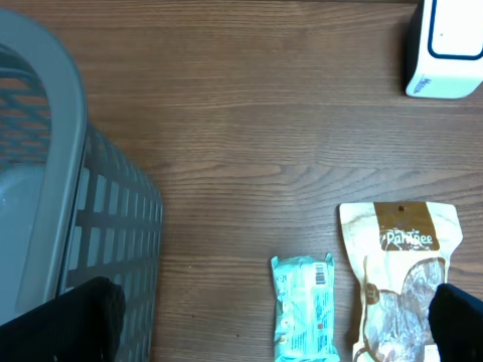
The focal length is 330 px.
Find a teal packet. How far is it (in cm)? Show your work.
Position in the image: (303, 275)
Edges: (276, 310), (333, 307)
Size in the image = √((333 − 276)² + (310 − 307)²) = 57 px
Physical size ≈ 6.8 cm
Distance = focal length × physical size ÷ size in the image = 330 × 6.8 ÷ 57 = 39.4 cm
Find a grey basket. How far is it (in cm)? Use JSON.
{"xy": [56, 206], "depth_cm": 13.1}
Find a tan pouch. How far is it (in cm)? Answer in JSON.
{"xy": [404, 235], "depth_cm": 39.0}
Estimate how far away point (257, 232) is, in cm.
42.6
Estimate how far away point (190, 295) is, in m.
0.41
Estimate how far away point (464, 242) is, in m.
0.42
